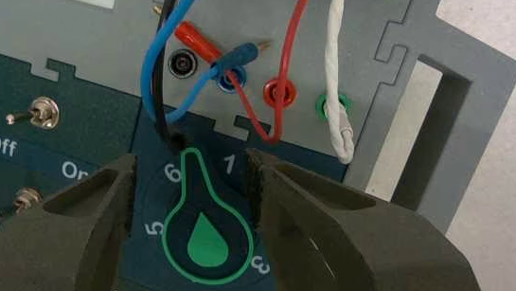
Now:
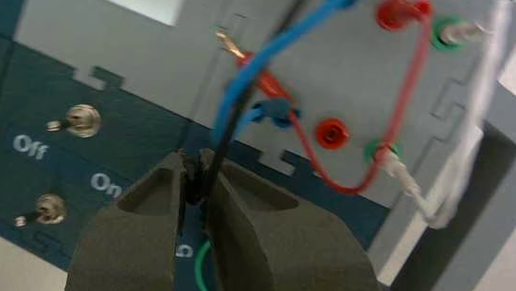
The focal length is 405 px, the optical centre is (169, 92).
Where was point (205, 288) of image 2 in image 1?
[177, 264]
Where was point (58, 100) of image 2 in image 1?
[19, 96]
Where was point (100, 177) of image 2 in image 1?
[69, 165]
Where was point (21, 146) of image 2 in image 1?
out of view
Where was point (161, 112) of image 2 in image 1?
[114, 94]
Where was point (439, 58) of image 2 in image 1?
[374, 1]
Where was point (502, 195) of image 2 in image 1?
[458, 132]
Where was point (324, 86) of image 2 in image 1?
[264, 46]
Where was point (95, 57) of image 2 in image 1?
[47, 50]
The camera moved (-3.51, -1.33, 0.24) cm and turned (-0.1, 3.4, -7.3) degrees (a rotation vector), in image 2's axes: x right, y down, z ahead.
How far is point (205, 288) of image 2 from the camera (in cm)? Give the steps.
In image 1: (177, 264)
Lens distortion: small
Without the rotation = (177, 264) rotated by (0.1, -3.4, 7.3) degrees = (131, 262)
Disparity in x = 131 - 205 = -74 px
Pixels from centre = 131 - 169 = -38 px
Depth = (focal length * move right - pixels from centre * move ahead) / disparity = (405 * (-3.51) - (-38) * 0.24) / (-74) = (-1421.55 - (-9.12)) / (-74) = -1412.43 / (-74) = 19.1 cm
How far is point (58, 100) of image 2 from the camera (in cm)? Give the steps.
In image 1: (19, 96)
Lens distortion: small
Without the rotation = (19, 96) rotated by (0.1, -3.4, 7.3) degrees = (-8, 74)
Disparity in x = -8 - 58 = -66 px
Pixels from centre = -8 - 169 = -177 px
Depth = (focal length * move right - pixels from centre * move ahead) / disparity = (405 * (-3.51) - (-177) * 0.24) / (-66) = (-1421.55 - (-42.48)) / (-66) = -1379.07 / (-66) = 20.9 cm
